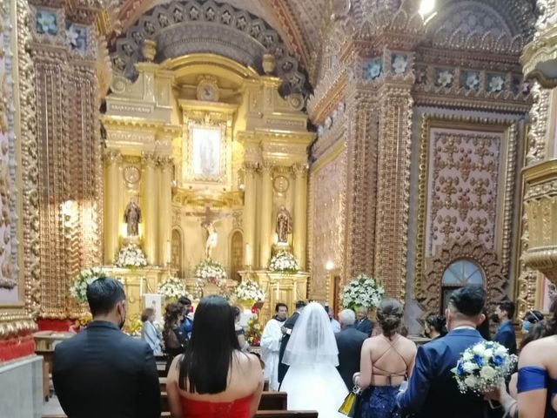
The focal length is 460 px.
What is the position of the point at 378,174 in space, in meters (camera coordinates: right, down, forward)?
(2.31, -0.80, 10.59)

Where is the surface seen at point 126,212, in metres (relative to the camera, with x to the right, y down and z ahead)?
(-5.01, 0.10, 15.07)

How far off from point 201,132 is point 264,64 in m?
3.32

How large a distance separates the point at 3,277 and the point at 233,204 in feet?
46.4

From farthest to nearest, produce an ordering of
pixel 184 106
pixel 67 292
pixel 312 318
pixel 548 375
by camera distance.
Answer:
pixel 184 106
pixel 67 292
pixel 312 318
pixel 548 375

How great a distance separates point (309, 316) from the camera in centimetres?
505

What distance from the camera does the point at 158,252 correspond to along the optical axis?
15.2 metres

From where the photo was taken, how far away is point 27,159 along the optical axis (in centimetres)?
323

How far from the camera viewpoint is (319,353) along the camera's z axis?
16.6 feet

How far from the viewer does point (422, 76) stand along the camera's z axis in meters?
10.7

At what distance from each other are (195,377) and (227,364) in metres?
0.17

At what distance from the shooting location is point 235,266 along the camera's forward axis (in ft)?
55.4

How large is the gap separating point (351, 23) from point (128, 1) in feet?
26.7

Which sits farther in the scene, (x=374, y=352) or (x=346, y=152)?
(x=346, y=152)

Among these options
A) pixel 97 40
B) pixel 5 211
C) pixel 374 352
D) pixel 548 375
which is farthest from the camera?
pixel 97 40

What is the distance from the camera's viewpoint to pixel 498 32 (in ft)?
36.2

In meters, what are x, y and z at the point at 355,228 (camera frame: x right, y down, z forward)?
(1.80, 0.46, 10.70)

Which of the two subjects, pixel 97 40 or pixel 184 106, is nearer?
pixel 97 40

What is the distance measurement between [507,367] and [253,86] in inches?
587

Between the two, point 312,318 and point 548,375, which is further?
point 312,318

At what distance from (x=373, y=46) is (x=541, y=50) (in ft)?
21.2

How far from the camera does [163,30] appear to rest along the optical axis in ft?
51.4

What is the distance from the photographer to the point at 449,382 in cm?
270
